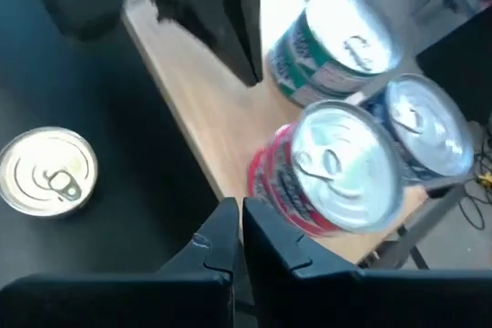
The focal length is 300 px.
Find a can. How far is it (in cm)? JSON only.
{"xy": [46, 168], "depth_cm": 28.0}
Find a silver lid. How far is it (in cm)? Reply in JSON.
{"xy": [344, 158], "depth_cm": 19.5}
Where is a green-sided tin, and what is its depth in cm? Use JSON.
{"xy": [344, 46], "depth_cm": 23.0}
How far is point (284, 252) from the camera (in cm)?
6.6
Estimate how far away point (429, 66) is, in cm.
215.4
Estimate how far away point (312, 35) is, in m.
0.222
